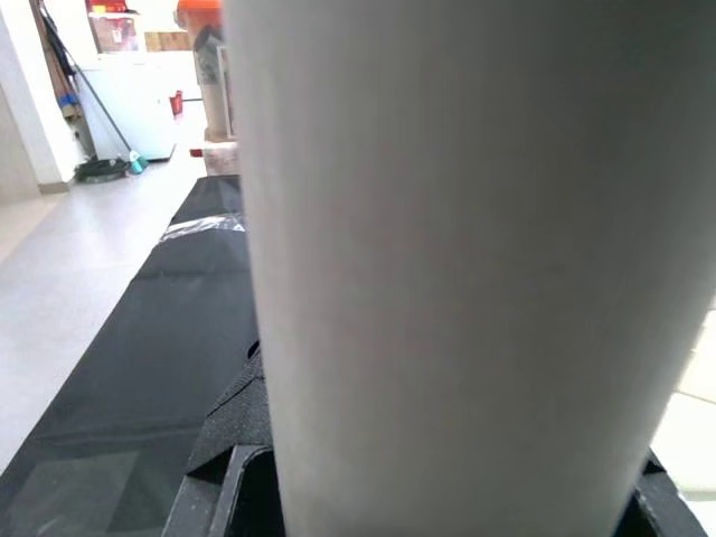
The z-distance from the camera to pixel (655, 71) is 3.4 cm.
In this image, the depth of pixel (445, 443) is roughly 4.9 cm.
Seen from the camera, pixel (351, 191) lies at a depth of 4.0 cm.
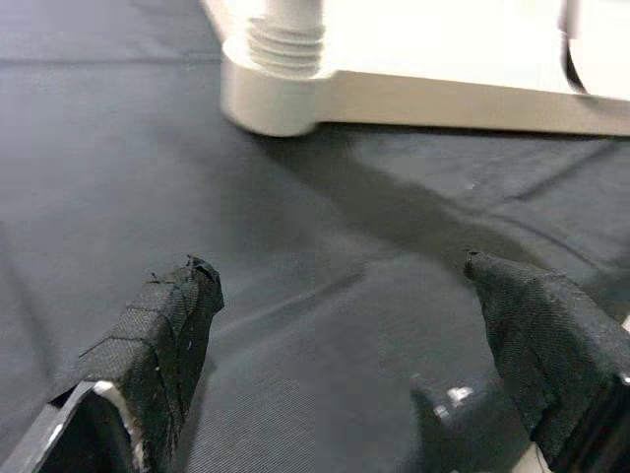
The z-distance from the camera to pixel (491, 242) is 22.0 cm.
In this image, the depth of pixel (427, 233) is roughly 21.1 cm.
Seen from the camera, pixel (70, 100) lies at a depth of 20.9 cm.
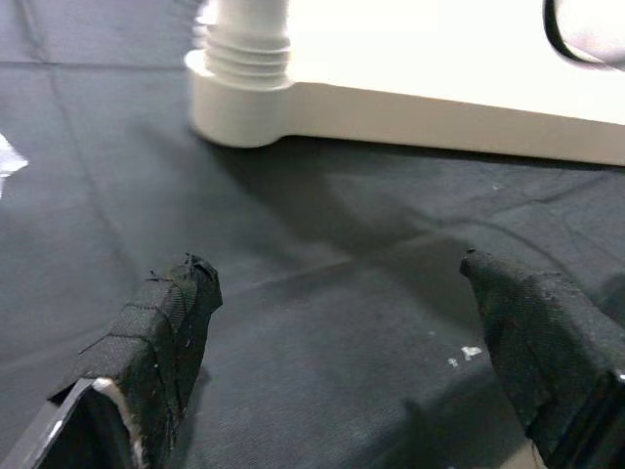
The z-distance from the camera to pixel (81, 150) is 19.7 cm.
In this image, the depth of pixel (235, 279) is roughly 15.8 cm.
Seen from the camera, pixel (74, 65) lies at a depth of 26.4 cm.
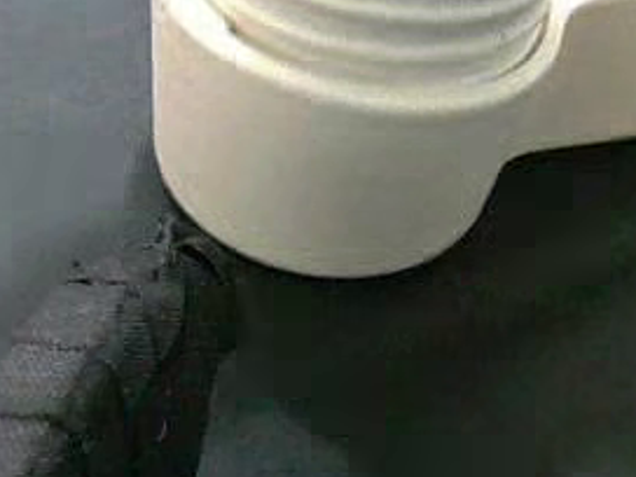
The z-distance from the camera to pixel (344, 68) is 9.3 cm.
In this image, the depth of pixel (515, 15) is roughly 9.2 cm.
Seen from the camera, pixel (66, 454) lies at a depth of 6.9 cm.
